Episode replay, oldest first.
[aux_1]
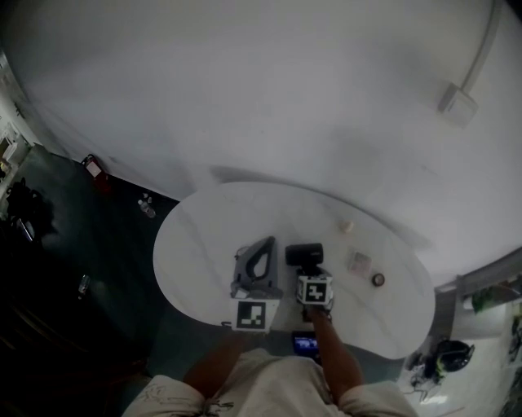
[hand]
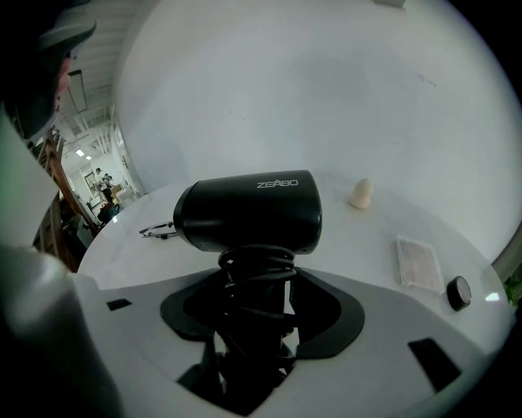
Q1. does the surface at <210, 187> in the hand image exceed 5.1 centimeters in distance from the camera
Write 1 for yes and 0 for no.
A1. 1

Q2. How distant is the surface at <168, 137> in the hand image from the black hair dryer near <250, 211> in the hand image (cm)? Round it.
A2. The distance is about 87 centimeters.

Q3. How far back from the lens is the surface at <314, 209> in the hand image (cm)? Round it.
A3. The surface at <314, 209> in the hand image sits about 9 centimeters away.

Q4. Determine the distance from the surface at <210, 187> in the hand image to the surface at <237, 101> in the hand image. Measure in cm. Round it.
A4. approx 43 centimeters

